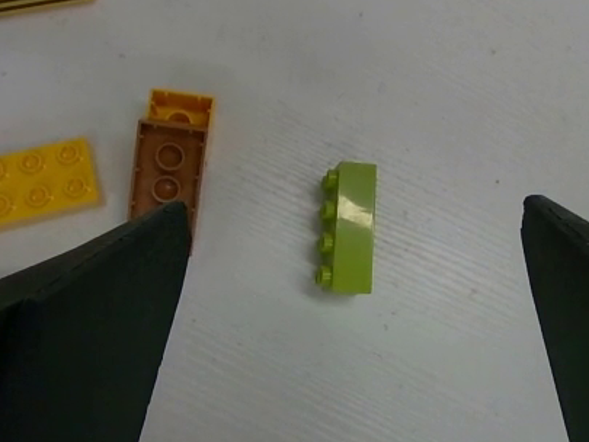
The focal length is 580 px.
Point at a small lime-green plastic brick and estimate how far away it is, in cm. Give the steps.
Position in the image: (348, 211)
Endpoints: (343, 293), (349, 162)
Size in pixels = sqrt((349 - 343)^2 + (293 - 162)^2) = 131 px
Physical size: about 6.3 cm
Depth = focal length * physical size / size in pixels = 580 * 6.3 / 131 = 27.9 cm
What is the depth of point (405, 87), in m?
0.34
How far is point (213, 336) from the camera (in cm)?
28.0
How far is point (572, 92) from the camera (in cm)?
37.1
